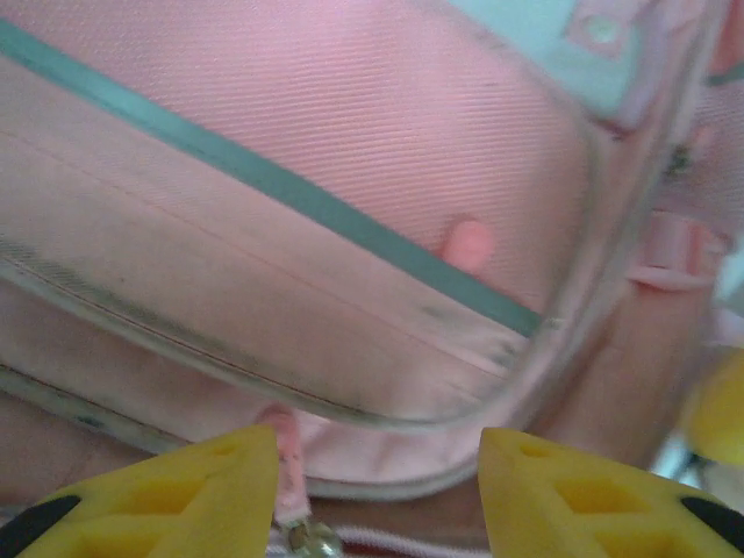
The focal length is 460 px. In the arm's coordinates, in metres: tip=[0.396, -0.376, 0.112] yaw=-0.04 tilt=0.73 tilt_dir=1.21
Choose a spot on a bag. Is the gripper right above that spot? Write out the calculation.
Bag: at (363, 215)
Where the gripper would land: (331, 429)
Gap right in the picture ~ 0.005 m
Gap up in the picture ~ 0.063 m
Picture right, in the arm's axes = (cos(yaw), sin(yaw)) = (cos(-0.04), sin(-0.04)) = (0.999, -0.040)
Picture up, in the arm's axes = (-sin(yaw), cos(yaw)) = (0.040, 0.999)
Move = gap right * picture right + gap up * picture up = 0.005 * (0.999, -0.040) + 0.063 * (0.040, 0.999) = (0.008, 0.063) m
Goal = tip + move = (0.396, -0.376) + (0.008, 0.063) = (0.404, -0.313) m
Distance to move = sqrt(0.008**2 + 0.063**2) = 0.064 m
Lined up (within 0.02 m)? 0.064 >= 0.02, so no
